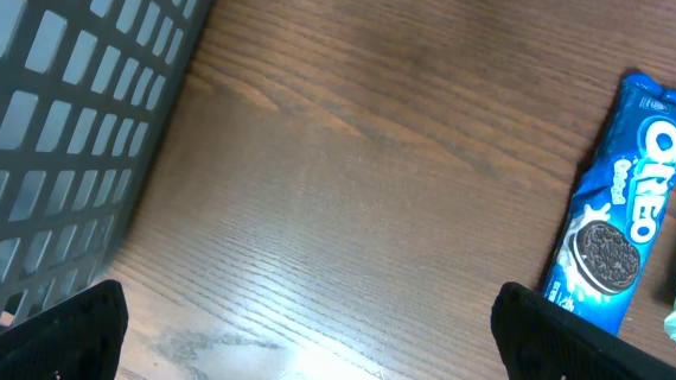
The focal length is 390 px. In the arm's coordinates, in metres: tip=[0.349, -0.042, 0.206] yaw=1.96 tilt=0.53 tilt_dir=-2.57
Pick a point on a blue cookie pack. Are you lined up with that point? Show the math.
Blue cookie pack: pixel (618, 202)
Spot straight below the gripper: (332, 226)
Error right in the picture ≈ 0.194 m
Error up in the picture ≈ 0.023 m
Picture right, in the arm's axes = (cos(yaw), sin(yaw)) = (cos(1.96), sin(1.96)) = (-0.379, 0.925)
Picture up, in the arm's axes = (-sin(yaw), cos(yaw)) = (-0.925, -0.379)
Move = error right · picture right + error up · picture up = 0.194 · (-0.379, 0.925) + 0.023 · (-0.925, -0.379) = (-0.095, 0.171) m
Target = tip + move = (0.349, -0.042) + (-0.095, 0.171) = (0.254, 0.129) m
Length of the move = √((-0.095)² + 0.171²) = 0.196 m
Lined up (within 0.02 m)? 0.196 ≥ 0.02, so no
